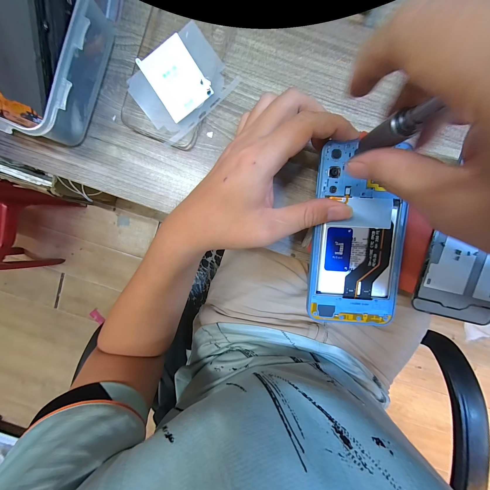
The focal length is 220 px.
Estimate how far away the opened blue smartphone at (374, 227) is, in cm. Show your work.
Edge pixels: (356, 140), (340, 323)
Actual size parallel to the image plane ≈ 16.1 cm
Size in the image = √((356 − 340)² + (323 − 140)²) = 184 px
Distance from the camera = focal length × actual size / size in the image = 220 × 16.1 / 184 = 19.3 cm
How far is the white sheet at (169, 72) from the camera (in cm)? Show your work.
Edge pixels: (158, 47), (197, 107)
Actual size parallel to the image plane ≈ 7.3 cm
Size in the image = √((197 − 158)² + (107 − 47)²) = 72 px
Distance from the camera = focal length × actual size / size in the image = 220 × 7.3 / 72 = 22.3 cm
